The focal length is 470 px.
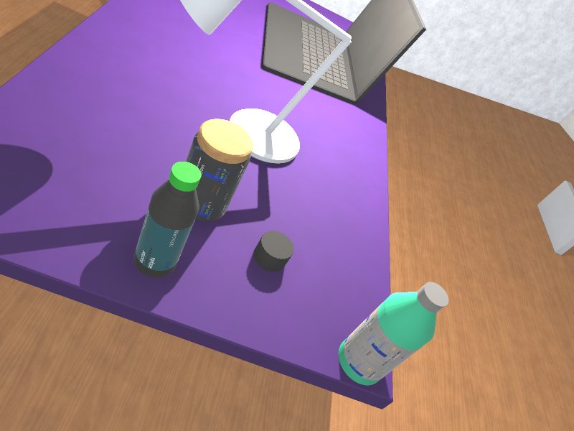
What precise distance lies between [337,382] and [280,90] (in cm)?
60.9

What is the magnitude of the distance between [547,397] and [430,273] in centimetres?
60.3

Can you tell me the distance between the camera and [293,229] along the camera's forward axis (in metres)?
0.712

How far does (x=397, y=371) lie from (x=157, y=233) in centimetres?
124.7

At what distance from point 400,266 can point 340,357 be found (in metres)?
1.357

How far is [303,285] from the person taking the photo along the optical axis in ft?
2.120

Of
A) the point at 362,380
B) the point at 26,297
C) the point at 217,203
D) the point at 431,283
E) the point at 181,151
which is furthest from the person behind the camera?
the point at 26,297

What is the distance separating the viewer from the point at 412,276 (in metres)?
1.874

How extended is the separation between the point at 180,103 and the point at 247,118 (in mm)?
117

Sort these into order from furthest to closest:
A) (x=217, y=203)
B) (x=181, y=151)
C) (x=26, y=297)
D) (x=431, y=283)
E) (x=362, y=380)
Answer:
(x=26, y=297) > (x=181, y=151) > (x=217, y=203) > (x=362, y=380) > (x=431, y=283)

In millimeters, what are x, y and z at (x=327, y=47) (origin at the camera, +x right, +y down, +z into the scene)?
(101, -420, 1172)

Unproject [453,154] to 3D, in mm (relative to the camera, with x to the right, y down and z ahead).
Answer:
(965, -356, 2728)

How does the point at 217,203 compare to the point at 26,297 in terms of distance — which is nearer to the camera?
the point at 217,203

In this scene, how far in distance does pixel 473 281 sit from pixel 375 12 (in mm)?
1296

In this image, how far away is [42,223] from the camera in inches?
21.62

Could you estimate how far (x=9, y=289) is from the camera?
120.9cm

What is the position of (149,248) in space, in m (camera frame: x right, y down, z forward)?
(-0.154, 0.037, 0.526)

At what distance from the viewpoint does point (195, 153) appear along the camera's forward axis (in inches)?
22.75

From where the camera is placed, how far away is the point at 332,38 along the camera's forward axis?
1.221 m

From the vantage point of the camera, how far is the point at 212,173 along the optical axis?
1.902 ft

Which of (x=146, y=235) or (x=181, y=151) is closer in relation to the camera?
(x=146, y=235)

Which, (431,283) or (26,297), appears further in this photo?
(26,297)

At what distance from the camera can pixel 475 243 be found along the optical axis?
87.10 inches
